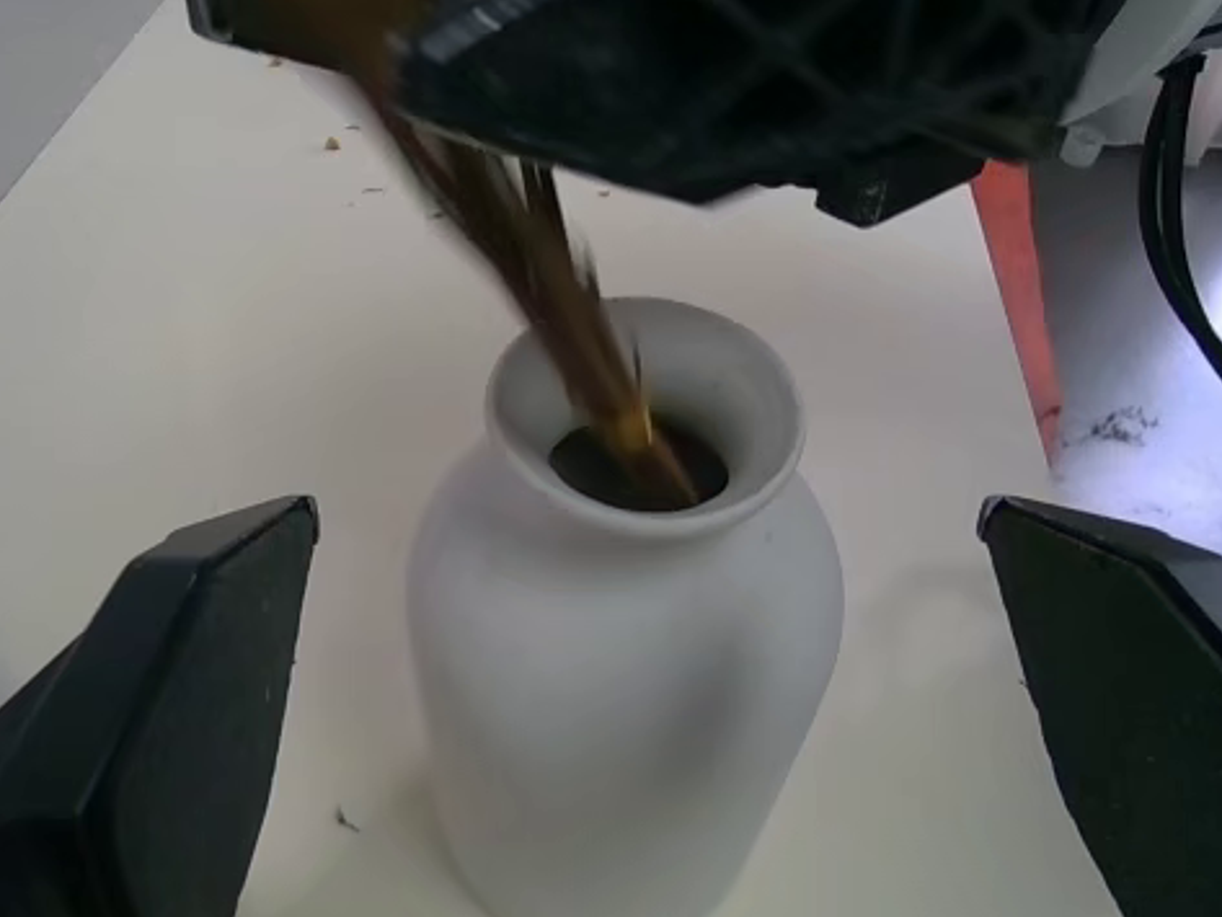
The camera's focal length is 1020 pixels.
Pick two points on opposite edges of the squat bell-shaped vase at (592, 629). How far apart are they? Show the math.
Real span ≈ 7.4 cm
Endpoints: (415, 655), (844, 593)
Apparent span = √((844 - 415)² + (655 - 593)²) = 433 px
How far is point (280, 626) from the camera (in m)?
0.093
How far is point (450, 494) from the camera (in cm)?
16.8
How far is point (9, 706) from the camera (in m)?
0.066
